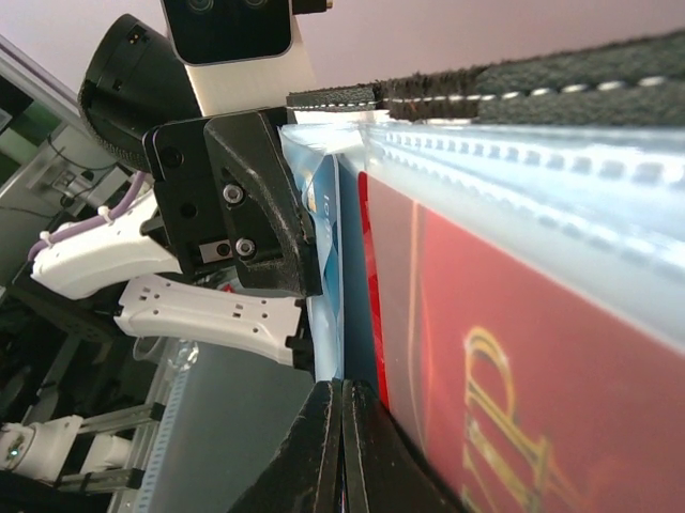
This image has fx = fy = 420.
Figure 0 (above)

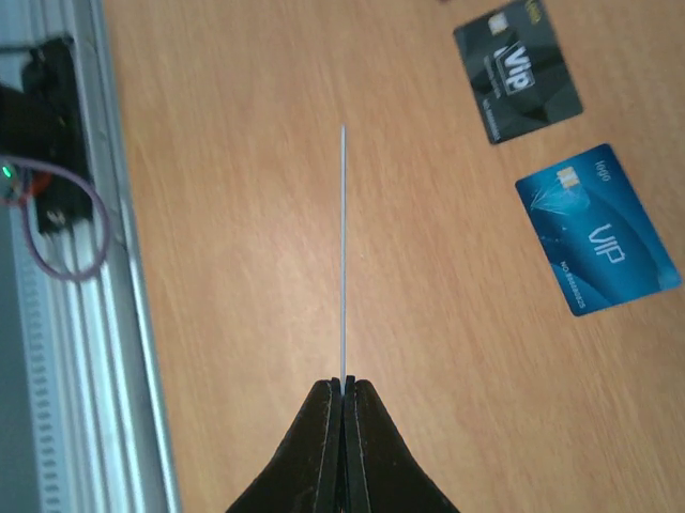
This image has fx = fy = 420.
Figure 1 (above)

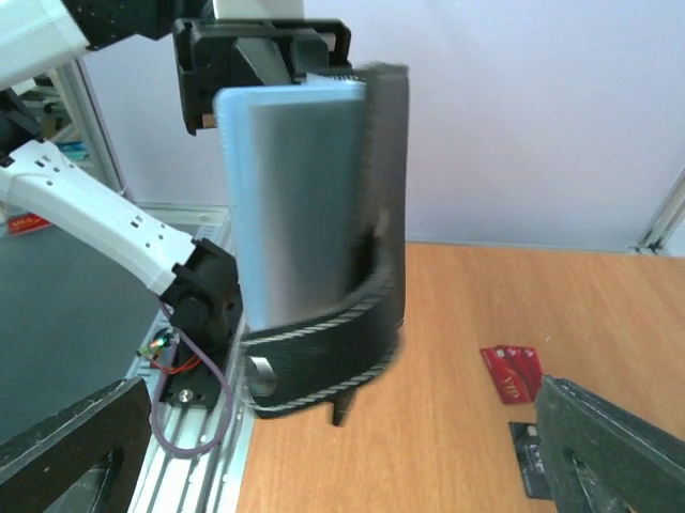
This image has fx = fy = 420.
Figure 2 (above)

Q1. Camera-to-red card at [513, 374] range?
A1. About 54.9 cm

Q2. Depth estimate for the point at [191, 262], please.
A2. About 47.5 cm

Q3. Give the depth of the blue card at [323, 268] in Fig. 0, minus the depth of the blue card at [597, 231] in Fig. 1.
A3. -13.1 cm

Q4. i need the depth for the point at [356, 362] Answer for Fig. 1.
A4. About 28.2 cm

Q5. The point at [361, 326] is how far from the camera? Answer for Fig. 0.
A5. About 9.6 cm

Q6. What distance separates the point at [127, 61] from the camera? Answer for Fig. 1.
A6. About 40.4 cm

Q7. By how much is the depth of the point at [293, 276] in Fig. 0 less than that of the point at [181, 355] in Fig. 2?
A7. 42.3 cm

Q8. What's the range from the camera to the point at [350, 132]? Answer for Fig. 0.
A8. About 8.6 cm

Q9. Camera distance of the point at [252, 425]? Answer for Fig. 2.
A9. About 48.8 cm

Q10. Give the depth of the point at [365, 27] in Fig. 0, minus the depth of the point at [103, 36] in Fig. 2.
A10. 21.6 cm

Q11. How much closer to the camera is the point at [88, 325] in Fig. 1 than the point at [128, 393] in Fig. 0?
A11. 209.0 cm

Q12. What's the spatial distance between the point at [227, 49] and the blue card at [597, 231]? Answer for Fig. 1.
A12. About 31.1 cm

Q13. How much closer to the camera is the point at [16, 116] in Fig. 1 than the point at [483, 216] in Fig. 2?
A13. 42.5 cm

